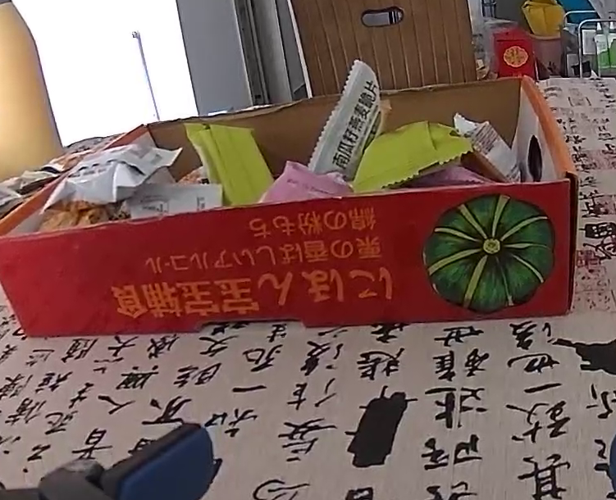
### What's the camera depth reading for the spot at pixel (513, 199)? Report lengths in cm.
25 centimeters

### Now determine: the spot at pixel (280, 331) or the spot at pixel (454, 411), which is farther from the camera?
the spot at pixel (280, 331)

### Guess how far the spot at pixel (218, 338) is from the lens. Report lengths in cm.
32 centimeters

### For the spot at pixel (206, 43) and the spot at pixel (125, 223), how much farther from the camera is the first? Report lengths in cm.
281 centimeters

